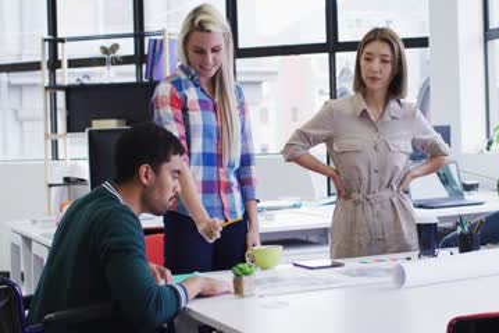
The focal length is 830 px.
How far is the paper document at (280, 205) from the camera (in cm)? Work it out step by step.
Edge pixels: (257, 206), (303, 203)
Physical size ≈ 24.4 cm
Size in pixels = sqrt((303 - 257)^2 + (206 - 203)^2) = 46 px
Depth = focal length * physical size / size in pixels = 830 * 24.4 / 46 = 440.3 cm
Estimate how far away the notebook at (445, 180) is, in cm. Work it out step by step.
Edge pixels: (413, 201), (484, 201)
Physical size ≈ 37.6 cm
Size in pixels = 484 - 413 = 71 px
Depth = focal length * physical size / size in pixels = 830 * 37.6 / 71 = 439.5 cm
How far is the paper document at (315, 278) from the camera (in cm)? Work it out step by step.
Edge pixels: (254, 283), (392, 269)
Physical size ≈ 38.0 cm
Size in pixels = sqrt((392 - 254)^2 + (283 - 269)^2) = 139 px
Depth = focal length * physical size / size in pixels = 830 * 38.0 / 139 = 226.9 cm
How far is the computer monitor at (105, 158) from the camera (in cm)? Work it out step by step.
Edge pixels: (92, 128), (92, 189)
Physical size ≈ 27.3 cm
Size in pixels = 189 - 128 = 61 px
Depth = focal length * physical size / size in pixels = 830 * 27.3 / 61 = 371.5 cm
